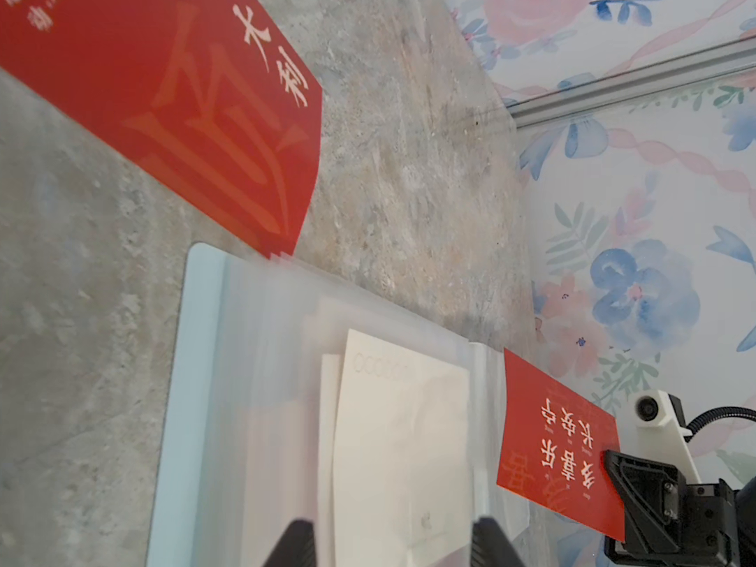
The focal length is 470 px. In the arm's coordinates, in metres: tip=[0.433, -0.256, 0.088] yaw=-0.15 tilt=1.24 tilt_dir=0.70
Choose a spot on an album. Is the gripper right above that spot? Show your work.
Album: pixel (199, 423)
Spot straight below the gripper: (157, 511)
Gap right in the image ~ 0.009 m
Gap up in the image ~ 0.022 m
Image right, in the arm's axes = (cos(yaw), sin(yaw)) = (cos(-0.15), sin(-0.15)) = (0.989, -0.149)
Image up, in the arm's axes = (-sin(yaw), cos(yaw)) = (0.149, 0.989)
Move = gap right * image right + gap up * image up = 0.009 * (0.989, -0.149) + 0.022 * (0.149, 0.989) = (0.012, 0.020) m
Goal = tip + move = (0.433, -0.256) + (0.012, 0.020) = (0.445, -0.236) m
Length of the move = sqrt(0.012**2 + 0.020**2) = 0.023 m
Lined up (within 0.02 m)? 0.023 >= 0.02, so no
